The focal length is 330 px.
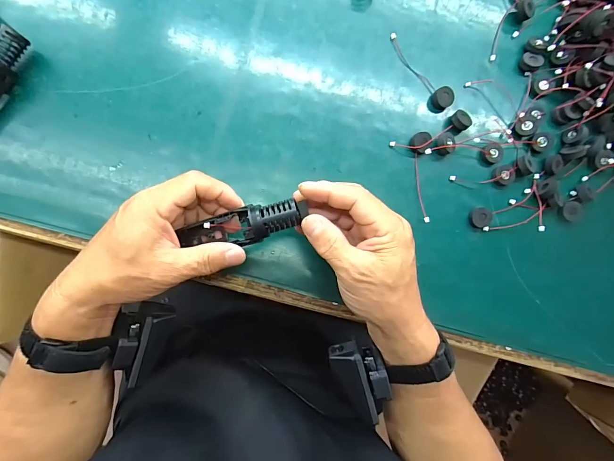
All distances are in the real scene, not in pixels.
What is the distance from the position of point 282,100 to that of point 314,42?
70 millimetres

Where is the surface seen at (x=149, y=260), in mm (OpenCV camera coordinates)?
(-115, 22, 240)

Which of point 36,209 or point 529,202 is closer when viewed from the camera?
point 36,209

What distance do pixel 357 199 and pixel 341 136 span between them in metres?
0.111

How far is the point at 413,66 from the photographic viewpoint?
34.7 cm

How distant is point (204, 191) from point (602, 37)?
0.413m

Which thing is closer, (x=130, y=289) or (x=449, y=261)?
(x=130, y=289)

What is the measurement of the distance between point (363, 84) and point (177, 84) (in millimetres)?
188

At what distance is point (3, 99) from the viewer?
1.014ft

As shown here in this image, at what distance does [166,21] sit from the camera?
324mm

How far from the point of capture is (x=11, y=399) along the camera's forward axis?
0.807ft

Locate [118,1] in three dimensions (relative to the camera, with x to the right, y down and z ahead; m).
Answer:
(-0.185, -0.224, 0.323)

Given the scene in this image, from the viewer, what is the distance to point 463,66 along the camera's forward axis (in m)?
0.351

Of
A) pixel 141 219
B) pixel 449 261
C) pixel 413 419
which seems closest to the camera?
pixel 141 219

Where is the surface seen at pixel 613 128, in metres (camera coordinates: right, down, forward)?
(0.325, -0.108, 0.350)

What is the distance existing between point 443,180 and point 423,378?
194 mm

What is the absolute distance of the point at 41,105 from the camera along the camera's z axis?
1.032 ft

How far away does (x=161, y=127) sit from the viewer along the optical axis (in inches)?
12.68

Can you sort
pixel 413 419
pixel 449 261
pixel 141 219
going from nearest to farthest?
pixel 141 219 → pixel 413 419 → pixel 449 261

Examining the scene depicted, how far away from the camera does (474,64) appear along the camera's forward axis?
1.156 feet

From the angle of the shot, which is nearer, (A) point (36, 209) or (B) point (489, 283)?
(A) point (36, 209)

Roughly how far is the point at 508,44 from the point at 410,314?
31.6 centimetres

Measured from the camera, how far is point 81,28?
31.9cm
